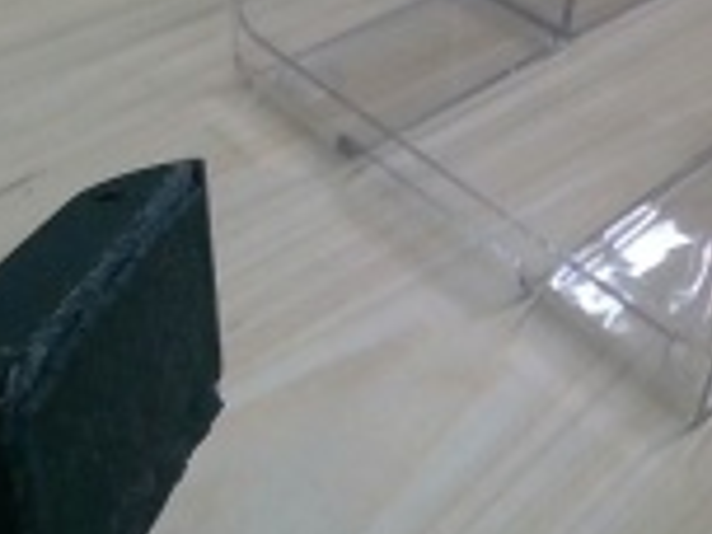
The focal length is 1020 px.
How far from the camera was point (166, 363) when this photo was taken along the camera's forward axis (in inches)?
3.50

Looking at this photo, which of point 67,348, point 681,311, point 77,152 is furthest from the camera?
point 77,152

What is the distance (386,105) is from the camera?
0.258 m

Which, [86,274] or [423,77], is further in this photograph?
[423,77]

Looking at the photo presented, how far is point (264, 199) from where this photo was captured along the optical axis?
0.237 meters

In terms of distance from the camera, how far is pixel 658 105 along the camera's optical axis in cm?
26.0

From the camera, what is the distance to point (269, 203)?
0.237 m

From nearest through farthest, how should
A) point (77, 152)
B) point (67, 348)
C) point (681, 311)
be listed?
point (67, 348)
point (681, 311)
point (77, 152)

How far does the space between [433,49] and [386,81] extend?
2.1cm

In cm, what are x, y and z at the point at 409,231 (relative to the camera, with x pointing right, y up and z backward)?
(1.3, 0.8, -23.0)

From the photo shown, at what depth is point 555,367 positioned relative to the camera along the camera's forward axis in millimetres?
202

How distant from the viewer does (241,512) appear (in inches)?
7.23

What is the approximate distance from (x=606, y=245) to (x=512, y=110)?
5.4 centimetres

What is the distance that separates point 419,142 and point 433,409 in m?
0.079

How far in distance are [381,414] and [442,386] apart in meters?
0.013

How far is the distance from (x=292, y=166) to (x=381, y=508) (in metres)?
0.092

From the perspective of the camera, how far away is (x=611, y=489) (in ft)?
0.602

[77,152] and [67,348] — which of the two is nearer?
[67,348]

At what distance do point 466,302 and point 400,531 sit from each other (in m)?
0.053

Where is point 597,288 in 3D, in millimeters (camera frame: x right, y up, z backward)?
(52, -5, -215)

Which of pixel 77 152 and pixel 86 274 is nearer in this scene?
pixel 86 274

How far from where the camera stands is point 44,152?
0.250 metres

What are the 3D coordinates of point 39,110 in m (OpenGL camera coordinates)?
(-0.076, 0.039, -0.261)
